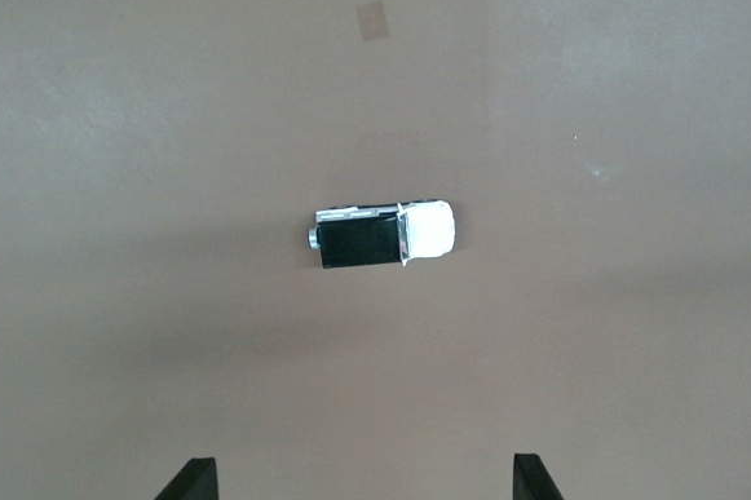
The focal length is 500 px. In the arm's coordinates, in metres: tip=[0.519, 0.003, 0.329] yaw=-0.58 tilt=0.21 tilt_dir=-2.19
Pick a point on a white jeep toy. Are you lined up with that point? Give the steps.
White jeep toy: at (379, 237)
Going straight down, the gripper lands at: (390, 251)
Error right in the picture ≈ -0.010 m
Error up in the picture ≈ 0.013 m
Picture right, in the arm's axes = (cos(yaw), sin(yaw)) = (cos(-0.58), sin(-0.58)) = (0.836, -0.548)
Picture up, in the arm's axes = (-sin(yaw), cos(yaw)) = (0.548, 0.836)
Move = error right · picture right + error up · picture up = -0.010 · (0.836, -0.548) + 0.013 · (0.548, 0.836) = (-0.001, 0.016) m
Target = tip + move = (0.519, 0.003) + (-0.001, 0.016) = (0.518, 0.019) m
Distance to move = √((-0.001)² + 0.016²) = 0.016 m
Lined up (within 0.02 m)? 0.016 < 0.02, so yes
